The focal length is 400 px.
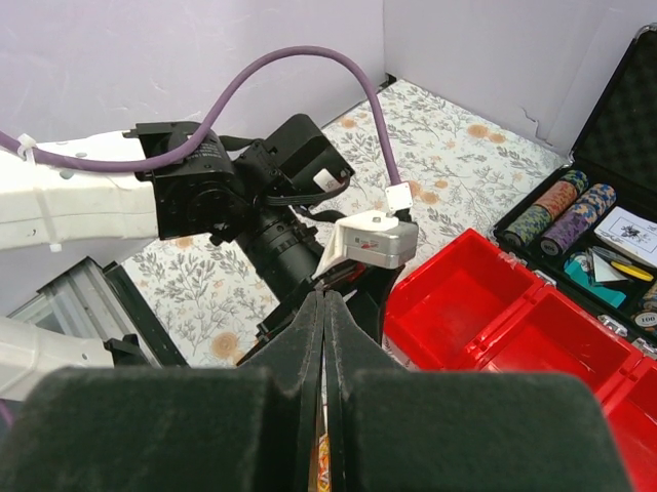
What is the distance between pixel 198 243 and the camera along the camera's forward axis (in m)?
0.698

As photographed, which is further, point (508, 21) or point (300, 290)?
point (508, 21)

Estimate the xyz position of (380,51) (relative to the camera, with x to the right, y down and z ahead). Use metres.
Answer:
(0.116, -0.447, 0.901)

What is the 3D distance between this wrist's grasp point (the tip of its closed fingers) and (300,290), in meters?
0.160

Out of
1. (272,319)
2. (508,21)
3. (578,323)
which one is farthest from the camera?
(508,21)

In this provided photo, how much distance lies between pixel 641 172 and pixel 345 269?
552 mm

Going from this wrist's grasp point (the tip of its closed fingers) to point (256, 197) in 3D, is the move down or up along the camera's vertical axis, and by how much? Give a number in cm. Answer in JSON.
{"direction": "up", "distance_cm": 6.1}

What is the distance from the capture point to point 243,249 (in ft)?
1.112

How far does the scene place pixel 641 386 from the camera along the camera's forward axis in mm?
444

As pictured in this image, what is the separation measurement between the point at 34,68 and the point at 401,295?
0.546 meters

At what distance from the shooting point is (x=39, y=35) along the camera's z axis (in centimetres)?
48.4

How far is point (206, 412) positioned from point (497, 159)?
78.8 centimetres

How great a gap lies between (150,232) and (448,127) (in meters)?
0.674

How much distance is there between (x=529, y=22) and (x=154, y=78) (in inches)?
23.43

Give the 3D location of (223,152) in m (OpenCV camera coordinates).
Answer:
(-0.078, -0.073, 0.297)

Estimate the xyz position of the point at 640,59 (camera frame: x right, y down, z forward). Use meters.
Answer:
(0.414, -0.254, 0.532)

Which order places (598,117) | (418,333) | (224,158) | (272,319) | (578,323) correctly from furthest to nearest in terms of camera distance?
(598,117), (418,333), (578,323), (272,319), (224,158)

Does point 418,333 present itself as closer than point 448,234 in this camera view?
Yes

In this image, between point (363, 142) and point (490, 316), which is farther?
point (363, 142)

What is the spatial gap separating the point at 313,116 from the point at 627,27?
554mm

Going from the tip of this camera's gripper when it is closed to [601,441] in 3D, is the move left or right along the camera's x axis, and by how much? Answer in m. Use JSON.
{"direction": "right", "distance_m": 0.022}

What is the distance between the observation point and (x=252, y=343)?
1.889ft

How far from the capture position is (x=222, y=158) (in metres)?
0.287

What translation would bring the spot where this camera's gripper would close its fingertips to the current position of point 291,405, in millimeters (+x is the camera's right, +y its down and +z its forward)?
(-3, -2, -105)

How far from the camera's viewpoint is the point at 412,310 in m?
0.572

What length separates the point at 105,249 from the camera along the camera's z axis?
0.715 m

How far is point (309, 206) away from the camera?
33.9 centimetres
